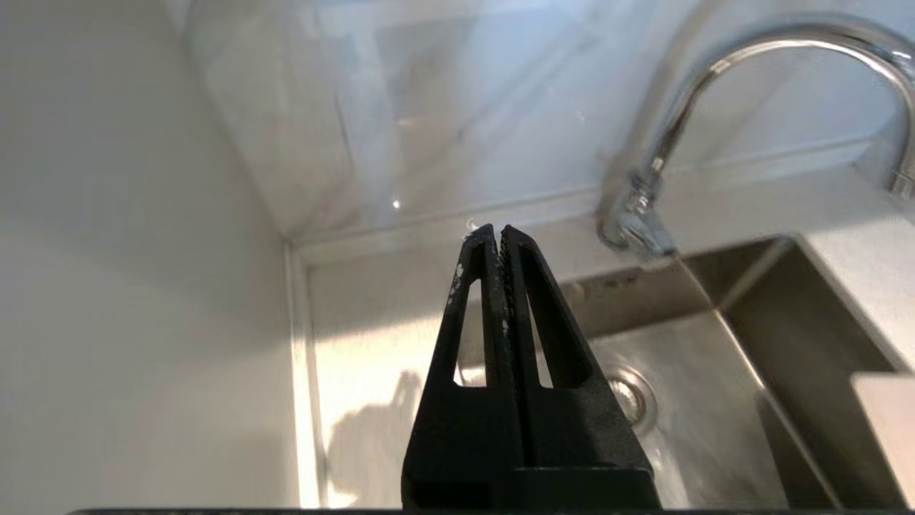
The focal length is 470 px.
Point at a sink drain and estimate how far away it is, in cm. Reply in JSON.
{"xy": [633, 394], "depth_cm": 75.1}
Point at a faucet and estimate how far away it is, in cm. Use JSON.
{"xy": [849, 36], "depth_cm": 37.2}
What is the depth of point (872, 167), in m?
0.697
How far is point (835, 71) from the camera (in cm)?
55.6
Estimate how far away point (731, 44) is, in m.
0.404
